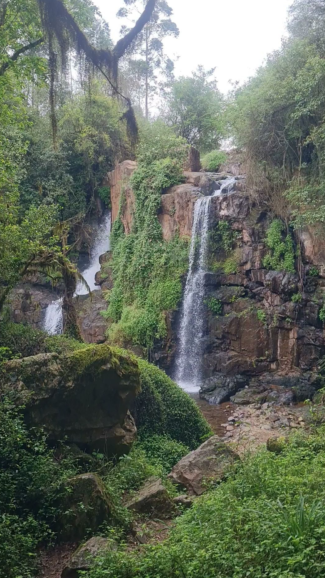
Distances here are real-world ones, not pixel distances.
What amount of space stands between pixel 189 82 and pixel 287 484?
84.8 ft

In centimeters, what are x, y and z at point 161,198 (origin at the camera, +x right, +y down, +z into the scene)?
(-5, -380, 1793)

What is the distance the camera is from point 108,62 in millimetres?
7648

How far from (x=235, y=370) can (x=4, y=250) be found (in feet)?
28.9

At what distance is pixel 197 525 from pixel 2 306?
21.0 feet

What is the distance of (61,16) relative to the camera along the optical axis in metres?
7.11

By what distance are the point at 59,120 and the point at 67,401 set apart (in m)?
18.6

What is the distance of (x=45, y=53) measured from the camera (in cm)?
780

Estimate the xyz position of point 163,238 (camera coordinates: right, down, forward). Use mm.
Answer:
(26, -2111, 17831)

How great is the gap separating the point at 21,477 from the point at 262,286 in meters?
10.9

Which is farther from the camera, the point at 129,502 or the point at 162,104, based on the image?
the point at 162,104

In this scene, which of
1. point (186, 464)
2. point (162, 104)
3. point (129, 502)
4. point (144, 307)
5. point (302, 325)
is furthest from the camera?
point (162, 104)

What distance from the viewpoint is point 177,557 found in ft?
12.1

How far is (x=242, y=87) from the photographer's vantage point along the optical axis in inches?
827

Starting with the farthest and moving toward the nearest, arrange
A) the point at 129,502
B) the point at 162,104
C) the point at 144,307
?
1. the point at 162,104
2. the point at 144,307
3. the point at 129,502

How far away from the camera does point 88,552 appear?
14.2 feet

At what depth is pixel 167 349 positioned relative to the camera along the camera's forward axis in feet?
51.2

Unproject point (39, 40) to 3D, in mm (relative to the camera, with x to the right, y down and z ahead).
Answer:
(-2197, -4430, 7651)

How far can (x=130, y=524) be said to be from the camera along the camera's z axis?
5250 millimetres

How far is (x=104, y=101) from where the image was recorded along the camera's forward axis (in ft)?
72.8

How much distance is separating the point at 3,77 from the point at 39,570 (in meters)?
7.26

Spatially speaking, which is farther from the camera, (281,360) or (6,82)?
(281,360)

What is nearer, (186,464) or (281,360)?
(186,464)
